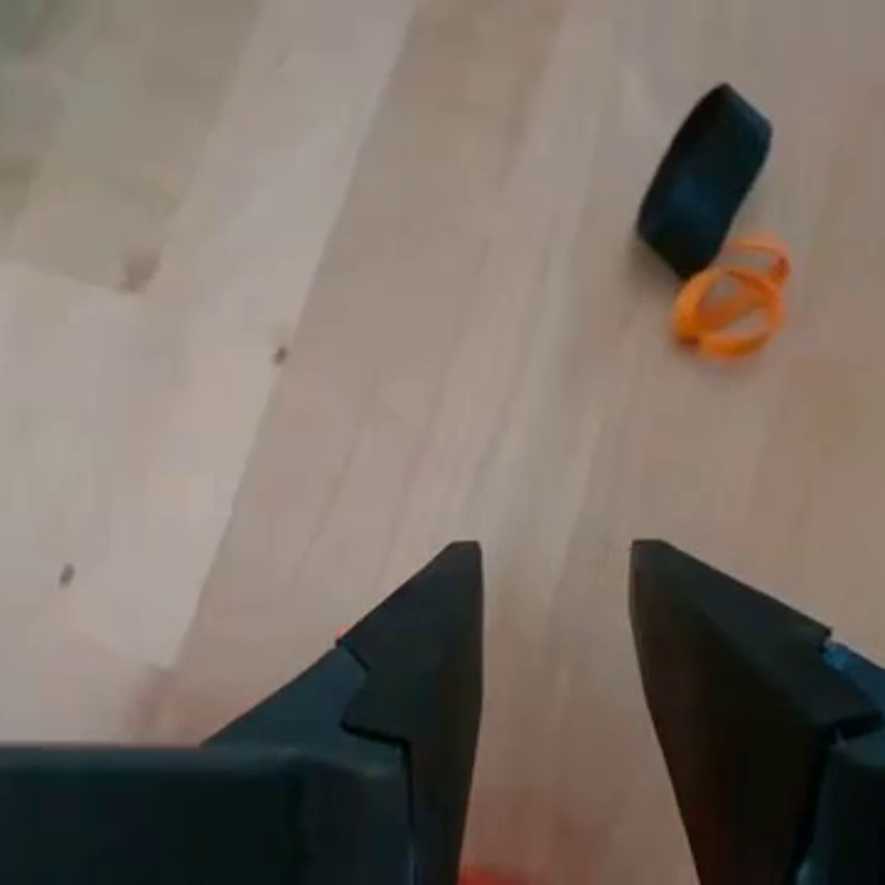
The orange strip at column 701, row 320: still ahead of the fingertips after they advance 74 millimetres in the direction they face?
yes

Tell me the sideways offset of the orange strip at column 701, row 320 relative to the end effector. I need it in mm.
Approximately 52 millimetres to the right.

